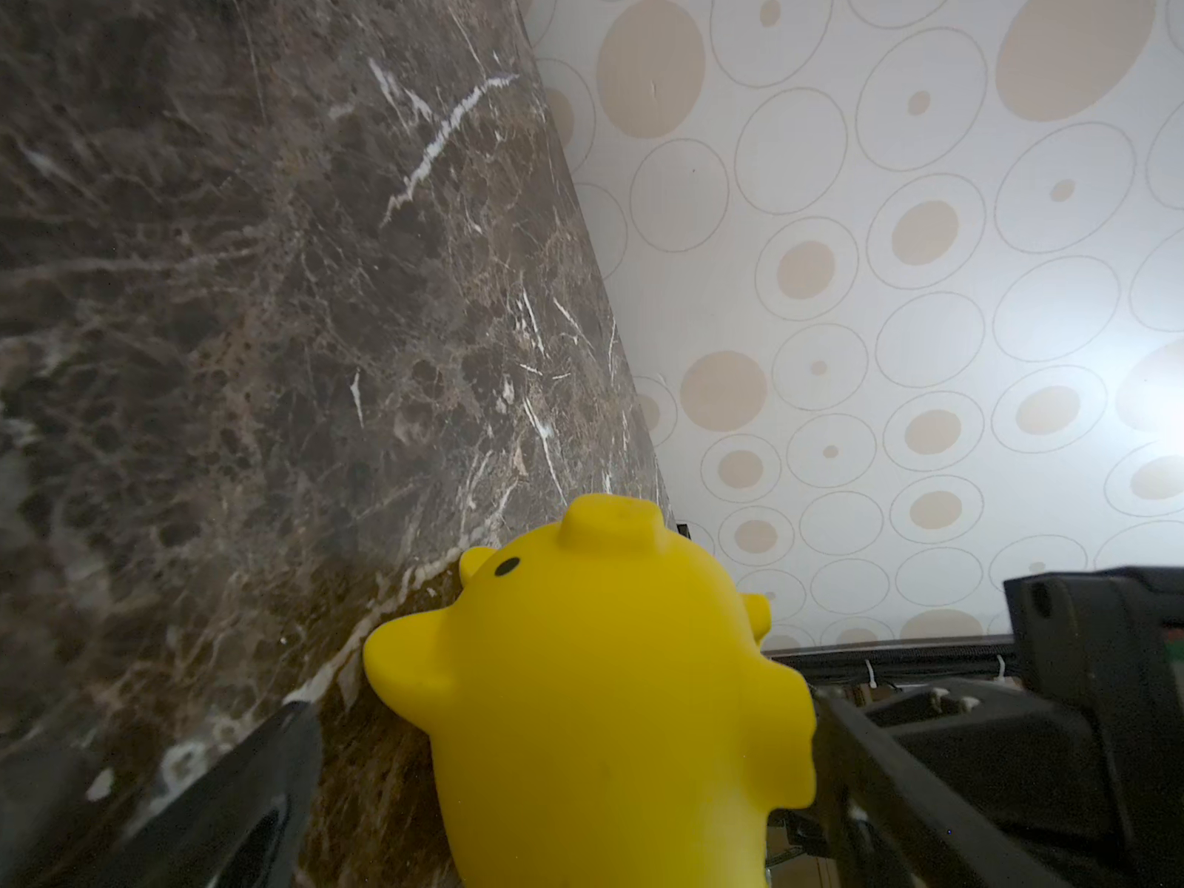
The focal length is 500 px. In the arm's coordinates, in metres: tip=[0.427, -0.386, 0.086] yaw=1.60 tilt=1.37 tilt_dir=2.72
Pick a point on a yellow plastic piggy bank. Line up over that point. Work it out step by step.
Yellow plastic piggy bank: pixel (612, 719)
Spot straight below the gripper: (303, 745)
Gap right in the picture ≈ 0.015 m
Gap up in the picture ≈ 0.003 m
Picture right, in the arm's axes = (cos(yaw), sin(yaw)) = (cos(1.60), sin(1.60)) = (-0.029, 1.000)
Picture up, in the arm's axes = (-sin(yaw), cos(yaw)) = (-1.000, -0.029)
Move = gap right · picture right + gap up · picture up = 0.015 · (-0.029, 1.000) + 0.003 · (-1.000, -0.029) = (-0.003, 0.015) m
New position = tip + move = (0.427, -0.386) + (-0.003, 0.015) = (0.424, -0.371) m
Distance to move = √((-0.003)² + 0.015²) = 0.015 m
Already lined up (within 0.02 m)? 0.015 < 0.02, so yes
